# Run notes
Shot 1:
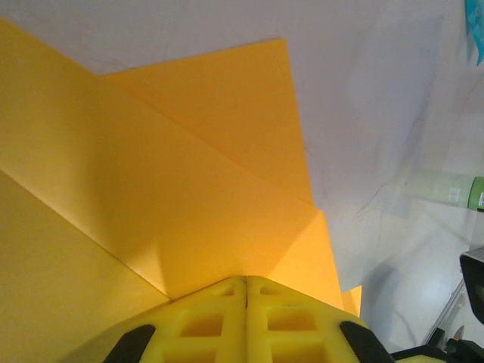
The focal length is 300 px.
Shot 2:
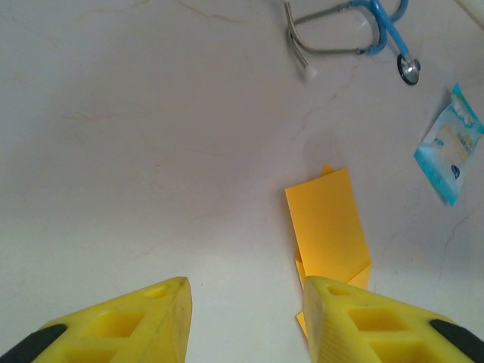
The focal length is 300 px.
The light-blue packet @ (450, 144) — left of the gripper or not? Nope.
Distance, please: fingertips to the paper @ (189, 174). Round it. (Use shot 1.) Approximately 4 centimeters.
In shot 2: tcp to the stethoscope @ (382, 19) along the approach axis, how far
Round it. Approximately 35 centimeters.
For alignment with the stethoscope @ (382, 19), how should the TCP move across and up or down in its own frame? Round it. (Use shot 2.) Right by 17 centimeters, up by 9 centimeters.
